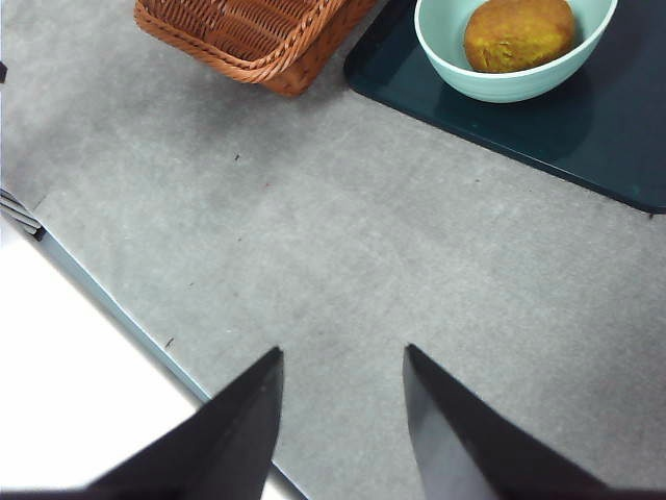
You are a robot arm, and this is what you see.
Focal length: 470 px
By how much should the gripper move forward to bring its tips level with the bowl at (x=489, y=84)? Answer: About 21 cm.
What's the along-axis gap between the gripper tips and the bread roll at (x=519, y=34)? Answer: About 22 cm.
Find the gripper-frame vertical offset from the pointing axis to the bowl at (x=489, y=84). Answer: Up 6 cm.
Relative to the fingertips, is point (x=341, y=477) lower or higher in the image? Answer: Lower.
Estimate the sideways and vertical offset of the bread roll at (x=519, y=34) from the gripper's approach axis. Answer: Right 11 cm, then up 9 cm.
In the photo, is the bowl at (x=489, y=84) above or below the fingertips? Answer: Above.
